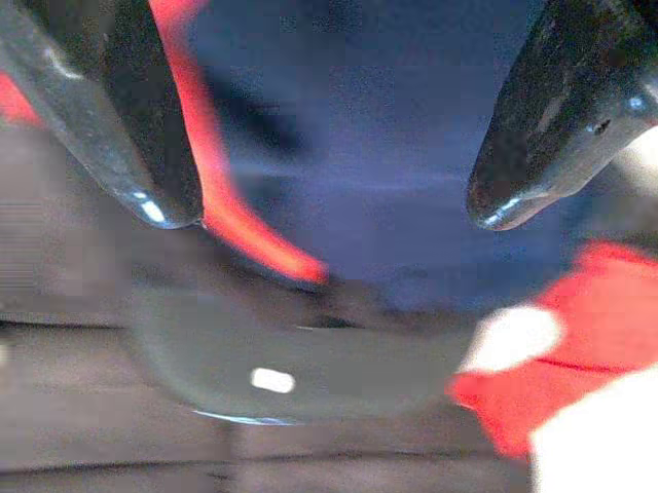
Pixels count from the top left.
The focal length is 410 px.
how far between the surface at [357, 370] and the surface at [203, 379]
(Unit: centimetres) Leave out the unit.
16.0
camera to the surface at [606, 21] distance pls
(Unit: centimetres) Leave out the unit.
5.9
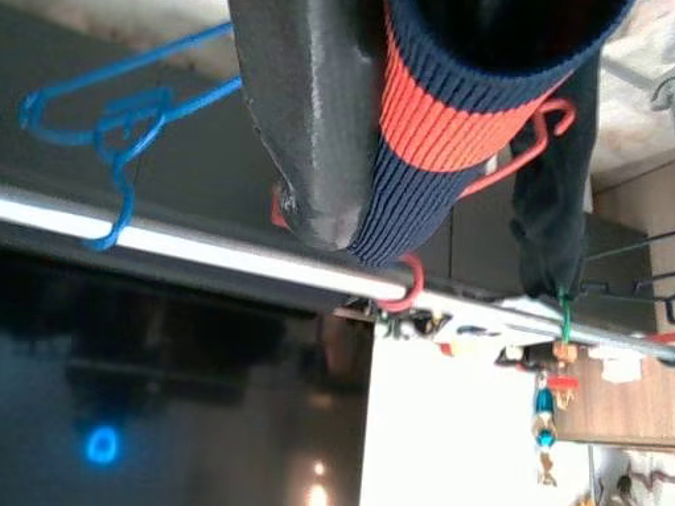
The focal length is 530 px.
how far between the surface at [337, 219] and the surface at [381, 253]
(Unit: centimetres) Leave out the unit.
1.4
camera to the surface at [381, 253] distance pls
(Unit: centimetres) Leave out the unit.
9.2
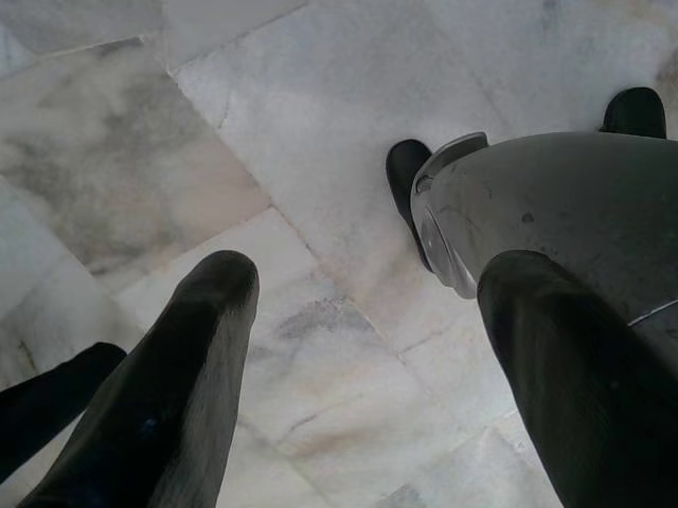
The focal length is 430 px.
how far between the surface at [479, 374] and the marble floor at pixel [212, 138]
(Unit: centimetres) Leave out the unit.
51.4
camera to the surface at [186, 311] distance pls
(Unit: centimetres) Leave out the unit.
7.1
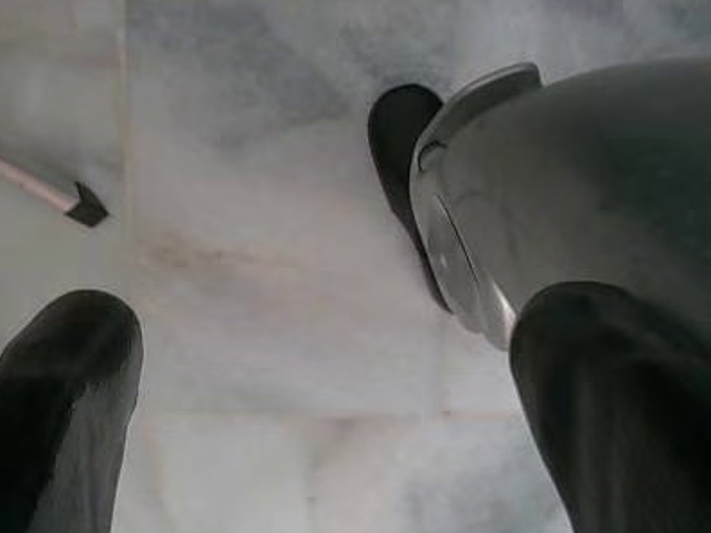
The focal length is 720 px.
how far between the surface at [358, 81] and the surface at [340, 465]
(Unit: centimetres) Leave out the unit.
32.9
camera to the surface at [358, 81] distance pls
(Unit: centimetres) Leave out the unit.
55.6
